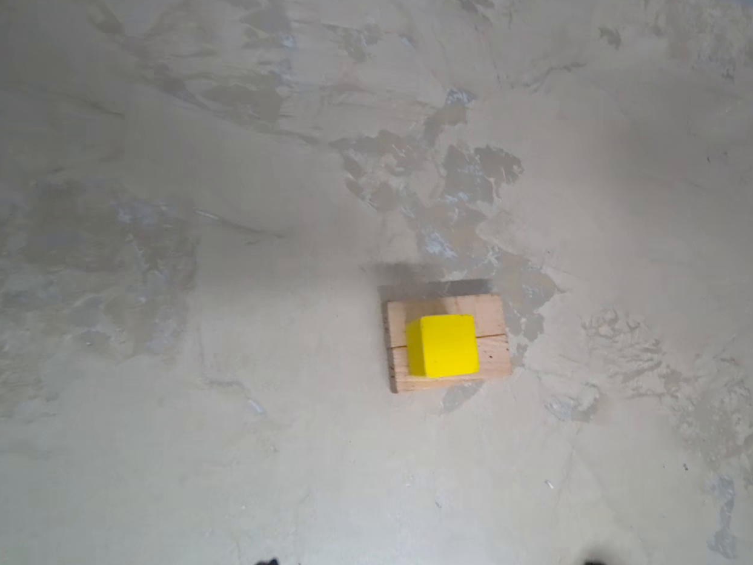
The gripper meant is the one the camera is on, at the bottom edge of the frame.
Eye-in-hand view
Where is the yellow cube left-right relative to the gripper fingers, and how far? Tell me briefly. Just about 0.006 m to the right.
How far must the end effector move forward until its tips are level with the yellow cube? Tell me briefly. 0.121 m in the pointing direction.
